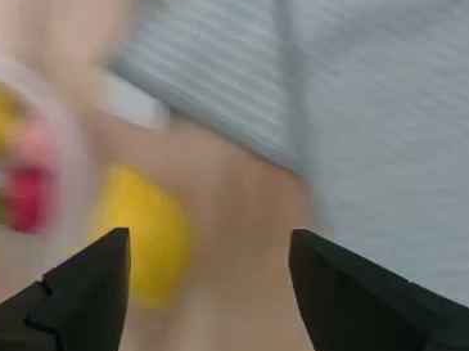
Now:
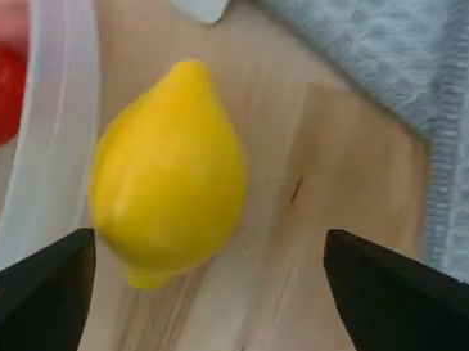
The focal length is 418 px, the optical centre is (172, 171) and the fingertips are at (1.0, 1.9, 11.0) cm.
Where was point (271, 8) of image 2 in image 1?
[191, 117]
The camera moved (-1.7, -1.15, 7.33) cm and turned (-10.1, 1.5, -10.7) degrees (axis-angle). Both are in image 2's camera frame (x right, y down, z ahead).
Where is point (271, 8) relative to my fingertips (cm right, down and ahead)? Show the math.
Same point in image 1: (191, 117)
Lens distortion: small
With the camera's turn undone = (191, 117) rotated by (10.1, -1.5, 10.7) degrees = (198, 44)
Shift in x = 198 - 271 = -73 px
Pixels from centre = 198 - 172 = 26 px
Depth = (focal length · move right - pixels from centre · move ahead) / shift = (418 · (-1.7) - 26 · 7.33) / (-73) = (-710.6 - 190.58) / (-73) = -901.18 / (-73) = 12.3 cm
Right of the camera = (x - centre x) · depth / focal length = (271 - 172) · 12.3 / 418 = 2.9 cm
Down from the camera = (y - centre y) · depth / focal length = (8 - 171) · 12.3 / 418 = -4.8 cm
From the fingertips = (right, down, depth) - fingertips = (2.9, -4.8, 12.3) - (1.0, 1.9, 11.0) = (1.9, -6.7, 1.3) cm
Between the fingers? no
